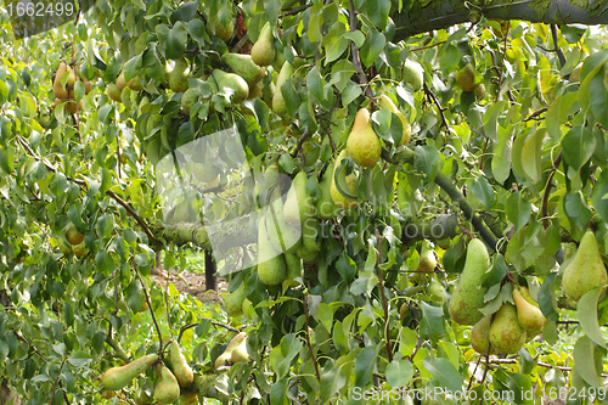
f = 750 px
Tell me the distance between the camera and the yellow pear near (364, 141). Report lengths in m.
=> 1.13
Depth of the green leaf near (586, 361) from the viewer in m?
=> 0.98
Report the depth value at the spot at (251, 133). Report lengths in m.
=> 1.45
